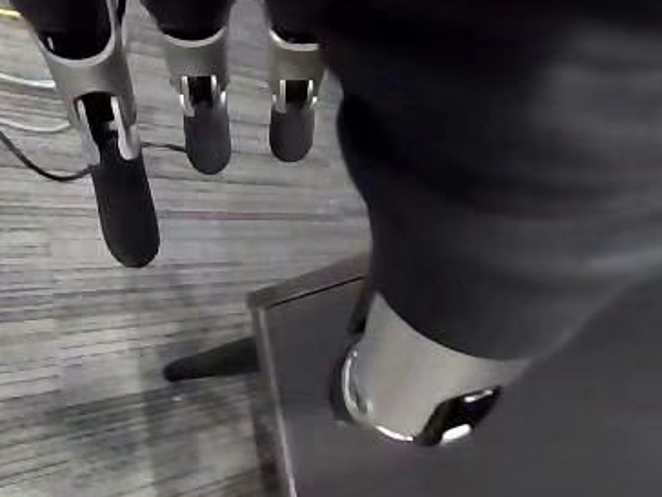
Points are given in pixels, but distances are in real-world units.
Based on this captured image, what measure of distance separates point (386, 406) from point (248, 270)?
0.673 metres

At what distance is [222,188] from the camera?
30.35 inches

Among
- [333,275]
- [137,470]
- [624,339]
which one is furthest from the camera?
[137,470]

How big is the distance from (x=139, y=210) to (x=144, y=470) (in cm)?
54.4

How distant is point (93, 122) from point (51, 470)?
53.6cm

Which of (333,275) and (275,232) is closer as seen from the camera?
(333,275)

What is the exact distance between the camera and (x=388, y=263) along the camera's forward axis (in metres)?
0.075

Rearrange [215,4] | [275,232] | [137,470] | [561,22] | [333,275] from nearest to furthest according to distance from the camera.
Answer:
1. [561,22]
2. [215,4]
3. [333,275]
4. [137,470]
5. [275,232]

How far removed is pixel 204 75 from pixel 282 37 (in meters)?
0.025

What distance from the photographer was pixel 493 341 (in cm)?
7.5

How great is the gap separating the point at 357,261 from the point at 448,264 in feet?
1.026

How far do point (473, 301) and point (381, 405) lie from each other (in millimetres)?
34

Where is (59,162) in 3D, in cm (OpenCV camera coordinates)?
(-32.6, -10.2, 62.5)

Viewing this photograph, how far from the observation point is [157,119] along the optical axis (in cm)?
73.2

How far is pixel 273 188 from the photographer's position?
83.5 centimetres

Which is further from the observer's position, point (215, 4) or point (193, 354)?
point (193, 354)

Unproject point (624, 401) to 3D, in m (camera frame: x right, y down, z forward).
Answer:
(0.130, 0.068, 0.263)

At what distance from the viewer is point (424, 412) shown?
0.094 metres

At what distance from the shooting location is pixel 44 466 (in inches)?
20.68

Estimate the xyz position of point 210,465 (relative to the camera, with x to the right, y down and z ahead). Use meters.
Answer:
(-0.142, 0.253, 0.639)

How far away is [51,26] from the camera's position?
0.085 metres

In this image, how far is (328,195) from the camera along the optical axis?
0.908 meters

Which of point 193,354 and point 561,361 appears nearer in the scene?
point 561,361
